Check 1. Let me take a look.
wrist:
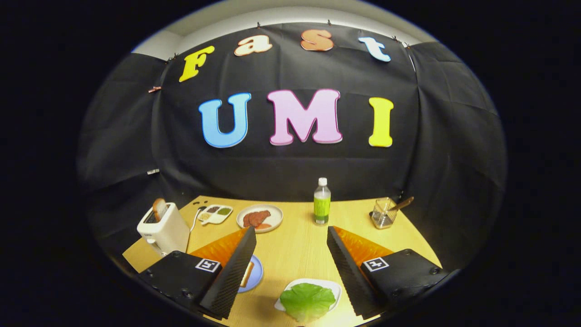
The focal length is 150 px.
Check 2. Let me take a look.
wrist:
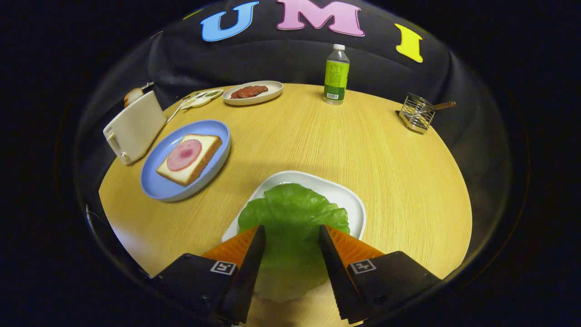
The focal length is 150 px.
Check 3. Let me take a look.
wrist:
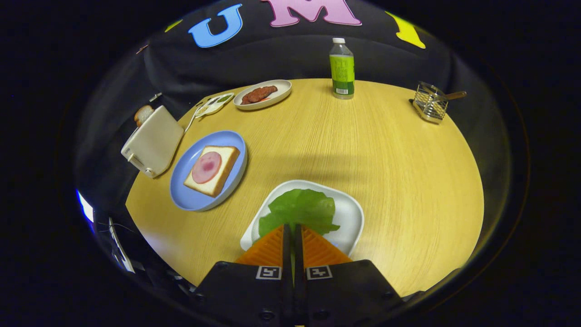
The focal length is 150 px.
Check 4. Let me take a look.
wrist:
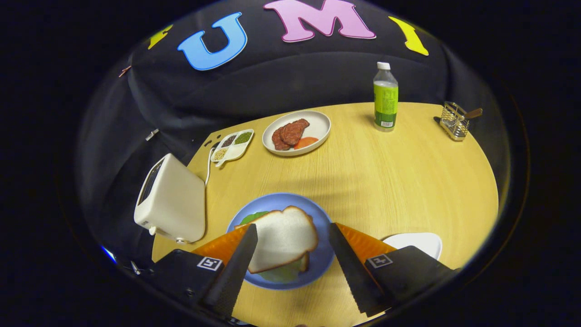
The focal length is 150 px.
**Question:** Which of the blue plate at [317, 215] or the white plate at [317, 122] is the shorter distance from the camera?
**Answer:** blue plate

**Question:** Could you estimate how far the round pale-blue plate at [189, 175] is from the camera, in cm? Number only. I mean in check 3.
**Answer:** 25.8

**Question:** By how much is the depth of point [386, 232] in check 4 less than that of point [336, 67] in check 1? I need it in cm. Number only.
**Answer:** 40.1

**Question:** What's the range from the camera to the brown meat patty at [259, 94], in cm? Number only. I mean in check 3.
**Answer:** 40.2

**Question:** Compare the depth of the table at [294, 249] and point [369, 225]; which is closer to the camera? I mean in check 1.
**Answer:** table at [294, 249]

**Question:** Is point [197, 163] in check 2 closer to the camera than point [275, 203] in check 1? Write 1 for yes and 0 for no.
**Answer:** 1

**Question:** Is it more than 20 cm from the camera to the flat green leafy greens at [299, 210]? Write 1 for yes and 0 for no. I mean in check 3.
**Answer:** 0

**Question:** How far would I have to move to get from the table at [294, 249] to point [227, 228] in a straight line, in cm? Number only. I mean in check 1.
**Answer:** 29.5

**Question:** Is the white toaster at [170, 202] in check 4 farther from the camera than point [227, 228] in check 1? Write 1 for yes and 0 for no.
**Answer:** 0

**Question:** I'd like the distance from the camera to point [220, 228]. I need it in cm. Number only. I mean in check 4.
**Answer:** 28.7

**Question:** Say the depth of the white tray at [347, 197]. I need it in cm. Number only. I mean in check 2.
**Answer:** 18.9

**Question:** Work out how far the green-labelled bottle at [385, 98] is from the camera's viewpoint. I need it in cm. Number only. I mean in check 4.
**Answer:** 25.4

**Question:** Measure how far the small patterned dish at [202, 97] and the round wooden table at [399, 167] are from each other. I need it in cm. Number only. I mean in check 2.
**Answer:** 67.9

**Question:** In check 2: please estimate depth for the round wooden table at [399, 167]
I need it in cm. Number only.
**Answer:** 22.7

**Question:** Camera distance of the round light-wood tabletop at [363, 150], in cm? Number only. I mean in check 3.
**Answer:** 24.7

